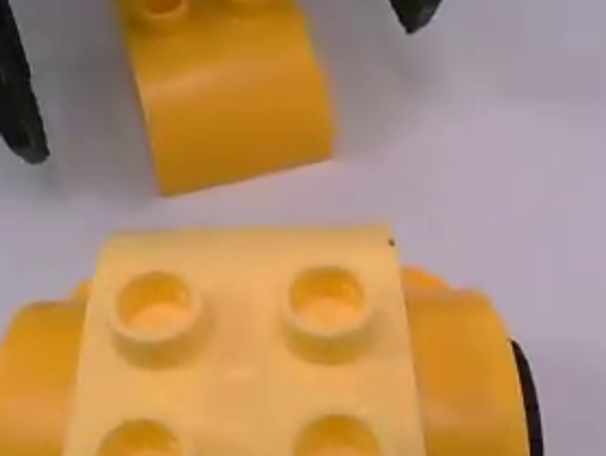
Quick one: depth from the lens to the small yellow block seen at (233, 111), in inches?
Approx. 5.9 inches
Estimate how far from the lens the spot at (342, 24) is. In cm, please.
Approx. 18.7 centimeters
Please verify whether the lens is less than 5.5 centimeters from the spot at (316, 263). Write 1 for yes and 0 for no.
0
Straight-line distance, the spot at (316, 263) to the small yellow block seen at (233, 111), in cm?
Approx. 6.7 centimeters
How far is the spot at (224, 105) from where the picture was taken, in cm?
Approx. 14.9 centimeters
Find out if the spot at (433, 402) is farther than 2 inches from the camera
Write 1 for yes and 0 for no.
1
